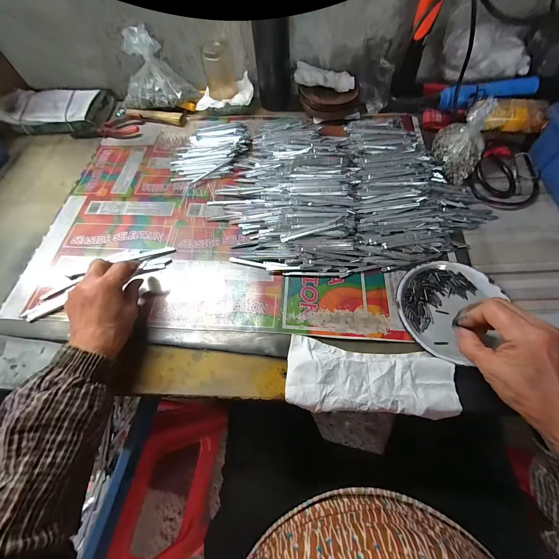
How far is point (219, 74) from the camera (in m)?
0.504
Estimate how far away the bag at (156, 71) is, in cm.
51.9
